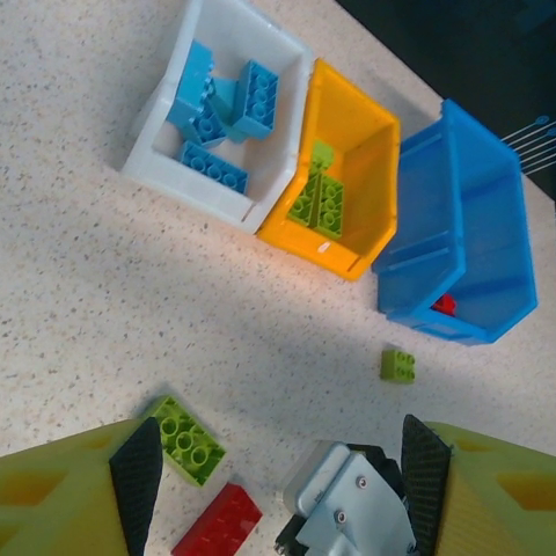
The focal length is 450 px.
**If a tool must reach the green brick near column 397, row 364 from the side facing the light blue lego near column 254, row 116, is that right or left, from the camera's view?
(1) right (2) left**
(2)

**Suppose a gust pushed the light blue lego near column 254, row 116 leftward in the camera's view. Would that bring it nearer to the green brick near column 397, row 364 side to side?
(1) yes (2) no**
(2)

